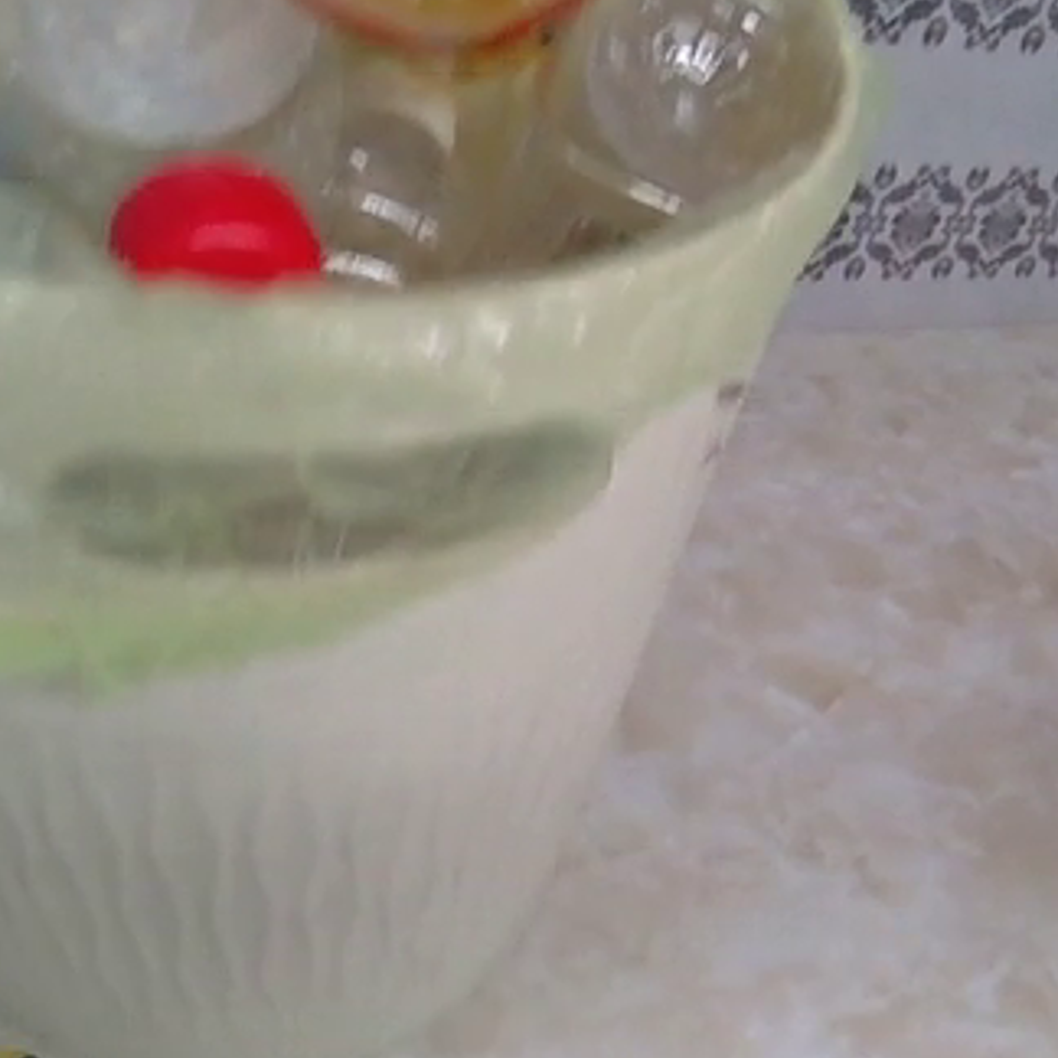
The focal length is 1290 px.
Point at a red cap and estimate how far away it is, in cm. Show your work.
Pixel: (213, 223)
Edge pixels: (112, 222), (311, 222)
Size in pixels = 311 - 112 = 199 px
Real size: about 2.9 cm
Depth = focal length * real size / size in pixels = 1290 * 2.9 / 199 = 18.8 cm
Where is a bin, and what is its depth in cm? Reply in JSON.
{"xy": [223, 811], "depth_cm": 26.8}
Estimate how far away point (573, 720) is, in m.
0.32
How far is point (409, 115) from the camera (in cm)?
25.7
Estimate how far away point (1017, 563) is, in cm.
64.6
